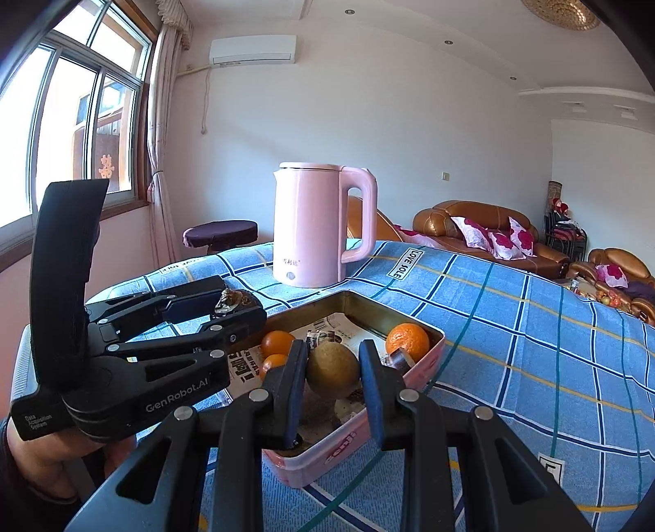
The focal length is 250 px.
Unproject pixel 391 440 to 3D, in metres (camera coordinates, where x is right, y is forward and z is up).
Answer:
(0.018, 0.061, -0.046)

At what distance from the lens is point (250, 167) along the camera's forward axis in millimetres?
2014

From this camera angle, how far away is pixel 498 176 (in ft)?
8.341

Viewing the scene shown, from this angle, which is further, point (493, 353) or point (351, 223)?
point (351, 223)

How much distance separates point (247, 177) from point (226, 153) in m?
0.310

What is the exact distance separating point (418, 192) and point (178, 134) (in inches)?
97.50

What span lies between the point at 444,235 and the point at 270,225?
165.2cm

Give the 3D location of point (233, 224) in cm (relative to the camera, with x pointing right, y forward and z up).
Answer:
(-79.7, 191.4, 46.6)

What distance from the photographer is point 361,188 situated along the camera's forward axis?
0.392 m

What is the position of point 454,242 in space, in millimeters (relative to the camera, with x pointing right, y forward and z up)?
(1112, 2053, 350)

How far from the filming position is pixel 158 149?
4.669 ft

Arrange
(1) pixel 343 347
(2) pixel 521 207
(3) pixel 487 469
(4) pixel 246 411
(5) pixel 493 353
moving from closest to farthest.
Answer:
(3) pixel 487 469 → (4) pixel 246 411 → (1) pixel 343 347 → (5) pixel 493 353 → (2) pixel 521 207

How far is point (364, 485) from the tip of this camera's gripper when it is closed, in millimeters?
107

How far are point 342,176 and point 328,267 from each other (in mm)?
156

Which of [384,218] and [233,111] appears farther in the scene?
[233,111]

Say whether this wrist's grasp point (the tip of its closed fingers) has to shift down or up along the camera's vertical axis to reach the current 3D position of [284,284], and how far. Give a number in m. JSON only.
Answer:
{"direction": "up", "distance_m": 0.032}

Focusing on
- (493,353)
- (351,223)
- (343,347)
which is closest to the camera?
(343,347)

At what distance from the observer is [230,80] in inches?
63.68

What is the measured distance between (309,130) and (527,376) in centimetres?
236.4

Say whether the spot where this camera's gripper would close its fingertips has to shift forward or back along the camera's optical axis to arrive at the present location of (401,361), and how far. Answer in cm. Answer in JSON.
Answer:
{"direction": "forward", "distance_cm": 7.6}

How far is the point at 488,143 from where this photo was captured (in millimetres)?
2354

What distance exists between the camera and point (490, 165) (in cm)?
246.9

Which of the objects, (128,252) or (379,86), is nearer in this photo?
(128,252)

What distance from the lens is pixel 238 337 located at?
0.145 meters

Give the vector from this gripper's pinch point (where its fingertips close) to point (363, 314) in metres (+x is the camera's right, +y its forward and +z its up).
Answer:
(0.041, 0.188, -0.005)

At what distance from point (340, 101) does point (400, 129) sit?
0.665 meters

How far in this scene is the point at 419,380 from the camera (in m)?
0.203
